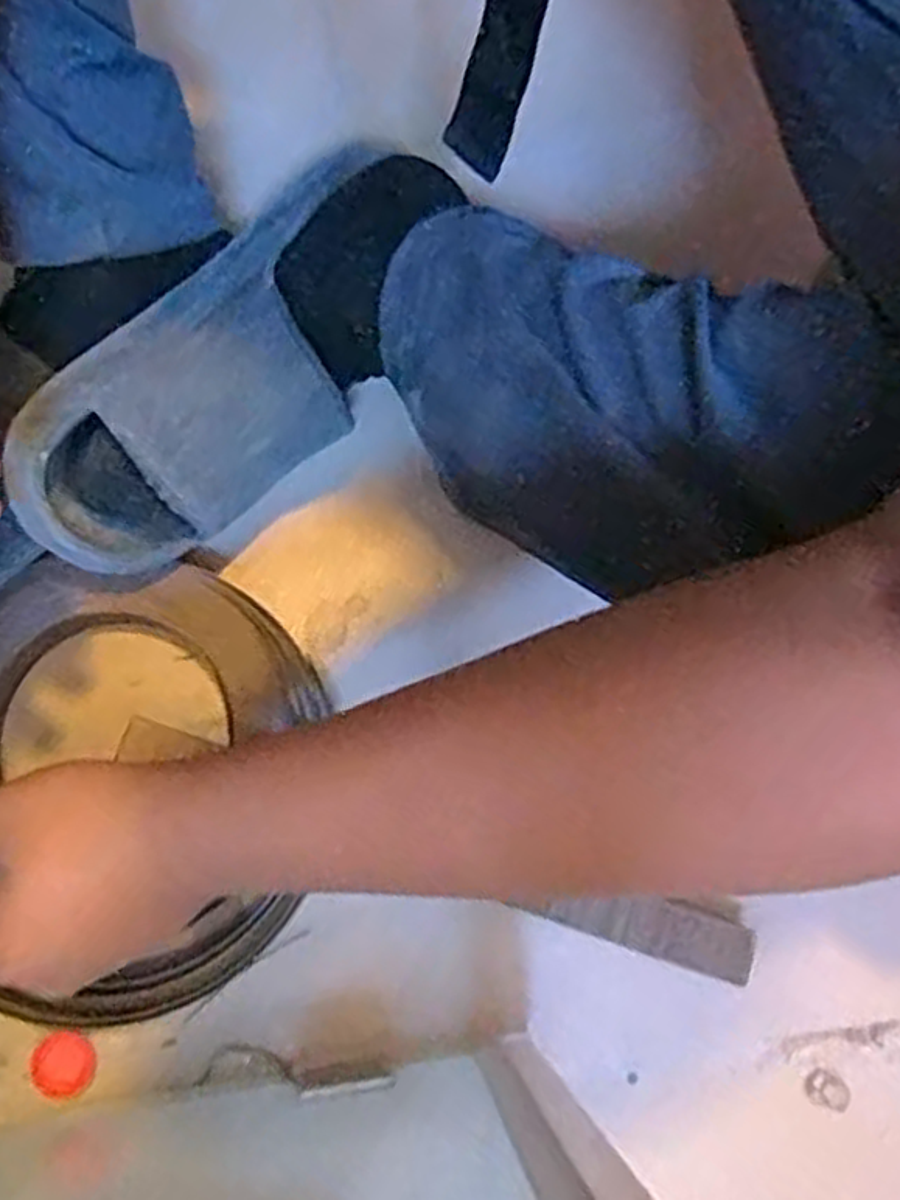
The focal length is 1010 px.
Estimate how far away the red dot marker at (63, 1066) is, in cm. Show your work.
Edge pixels: (63, 1030), (63, 1101)
True size across the view ≈ 3.5 cm
Apparent size = 1101 - 1030 = 71 px
Depth = focal length * true size / apparent size = 1010 * 3.5 / 71 = 49.8 cm
